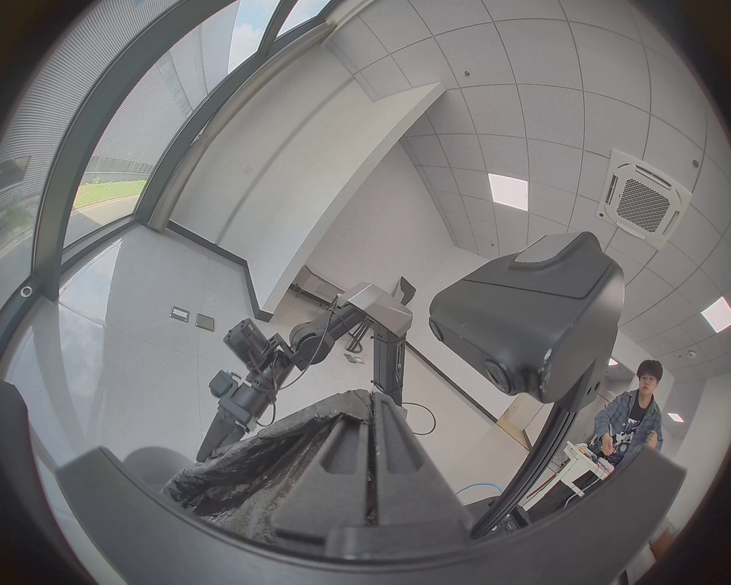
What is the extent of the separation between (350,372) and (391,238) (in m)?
2.533

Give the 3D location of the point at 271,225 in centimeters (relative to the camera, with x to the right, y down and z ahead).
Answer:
(-114.2, -82.9, 217.4)

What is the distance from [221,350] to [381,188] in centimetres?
307.3

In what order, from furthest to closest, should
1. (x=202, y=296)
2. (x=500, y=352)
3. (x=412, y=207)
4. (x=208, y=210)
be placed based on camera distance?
1. (x=412, y=207)
2. (x=208, y=210)
3. (x=202, y=296)
4. (x=500, y=352)

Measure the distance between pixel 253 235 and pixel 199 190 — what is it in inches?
33.32

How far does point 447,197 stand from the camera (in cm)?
330.9

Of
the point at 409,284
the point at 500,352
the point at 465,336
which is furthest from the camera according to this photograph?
the point at 409,284

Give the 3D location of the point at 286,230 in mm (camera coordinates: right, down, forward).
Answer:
(-775, -622, 1800)

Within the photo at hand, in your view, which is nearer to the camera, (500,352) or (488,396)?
(500,352)

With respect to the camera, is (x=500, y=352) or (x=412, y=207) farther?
(x=412, y=207)

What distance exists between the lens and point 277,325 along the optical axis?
166.0cm

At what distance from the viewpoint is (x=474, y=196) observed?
277.0cm

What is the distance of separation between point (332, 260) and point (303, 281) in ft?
1.942

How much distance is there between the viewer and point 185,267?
4.233ft

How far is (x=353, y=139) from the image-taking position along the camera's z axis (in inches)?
69.86

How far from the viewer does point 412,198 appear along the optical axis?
11.123ft

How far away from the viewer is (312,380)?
1.299 metres

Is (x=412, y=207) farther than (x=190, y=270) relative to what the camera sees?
Yes

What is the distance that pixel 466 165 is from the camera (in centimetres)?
229.3

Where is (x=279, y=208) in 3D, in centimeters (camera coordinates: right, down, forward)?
(-107.8, -106.0, 222.5)

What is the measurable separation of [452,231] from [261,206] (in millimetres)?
3964

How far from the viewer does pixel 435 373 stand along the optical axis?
397.0 cm

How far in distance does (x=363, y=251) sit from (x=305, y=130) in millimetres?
2009
